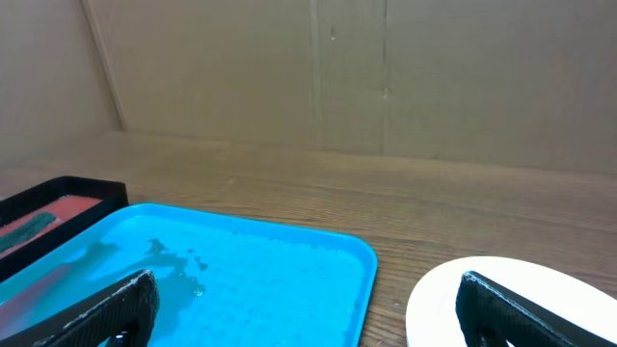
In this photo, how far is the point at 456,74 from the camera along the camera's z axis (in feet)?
1.730

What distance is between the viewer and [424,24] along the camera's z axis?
20.40 inches

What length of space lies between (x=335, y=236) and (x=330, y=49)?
1.263 ft

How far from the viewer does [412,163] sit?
1.931ft

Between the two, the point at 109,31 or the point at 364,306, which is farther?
the point at 109,31

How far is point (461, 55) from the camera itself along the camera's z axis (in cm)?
51.2

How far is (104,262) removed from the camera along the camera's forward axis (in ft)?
1.317

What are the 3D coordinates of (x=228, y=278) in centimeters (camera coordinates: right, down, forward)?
(-8.9, 12.1, 35.7)

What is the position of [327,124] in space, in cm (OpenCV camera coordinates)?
(4.6, -10.2, 67.4)

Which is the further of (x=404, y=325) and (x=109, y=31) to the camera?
(x=109, y=31)

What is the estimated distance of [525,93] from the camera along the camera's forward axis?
0.493 m

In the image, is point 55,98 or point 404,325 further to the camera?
point 55,98

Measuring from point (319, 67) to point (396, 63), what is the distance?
0.500ft

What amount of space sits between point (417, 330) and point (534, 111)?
442 millimetres

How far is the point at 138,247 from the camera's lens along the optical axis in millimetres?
425

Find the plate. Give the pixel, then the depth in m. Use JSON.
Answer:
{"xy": [308, 308], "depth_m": 0.307}

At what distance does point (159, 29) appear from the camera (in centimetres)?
77.5

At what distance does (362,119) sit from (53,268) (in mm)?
550
